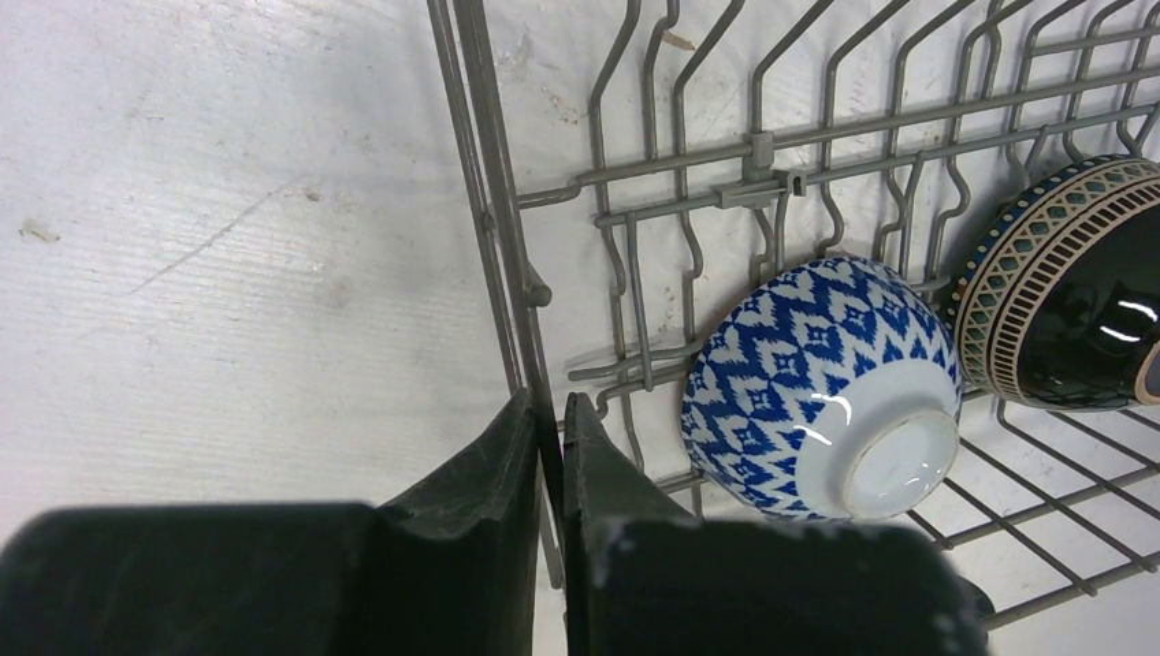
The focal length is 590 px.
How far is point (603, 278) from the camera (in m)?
0.22
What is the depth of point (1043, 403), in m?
0.24
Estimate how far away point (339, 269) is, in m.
0.19
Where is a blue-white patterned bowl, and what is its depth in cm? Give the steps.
Location: (820, 409)
Endpoints: (687, 388), (960, 388)
Span in pixels = 960 − 687 = 273 px
Real span ≈ 10.0 cm
Depth = focal length × real span ÷ span in pixels = 590 × 10.0 ÷ 273 = 21.6 cm
